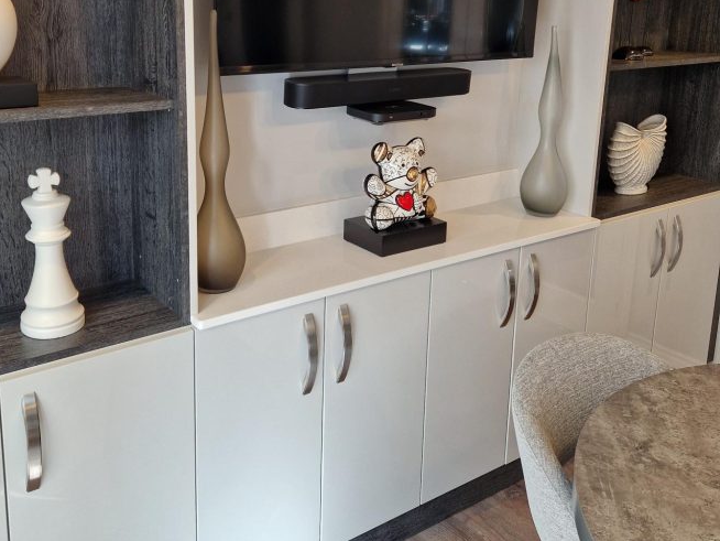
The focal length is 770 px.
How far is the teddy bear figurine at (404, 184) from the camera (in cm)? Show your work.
Edges: (383, 142), (383, 231)
True size ~ 24.7 cm
Apparent size = 231 - 142 = 89 px
Depth = focal length * true size / apparent size = 770 * 24.7 / 89 = 213.7 cm
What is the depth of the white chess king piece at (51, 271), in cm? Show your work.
Edges: (52, 170), (52, 340)
True size ~ 35.4 cm
Apparent size = 340 - 170 = 170 px
Depth = focal length * true size / apparent size = 770 * 35.4 / 170 = 160.3 cm
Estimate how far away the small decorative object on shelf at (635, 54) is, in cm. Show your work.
Edges: (612, 53), (652, 53)
True size ~ 13.7 cm
Apparent size = 652 - 612 = 40 px
Depth = focal length * true size / apparent size = 770 * 13.7 / 40 = 263.7 cm
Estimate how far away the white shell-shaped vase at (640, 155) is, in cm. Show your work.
Edges: (642, 121), (641, 194)
True size ~ 26.1 cm
Apparent size = sqrt((642 - 641)**2 + (194 - 121)**2) = 73 px
Depth = focal length * true size / apparent size = 770 * 26.1 / 73 = 275.3 cm
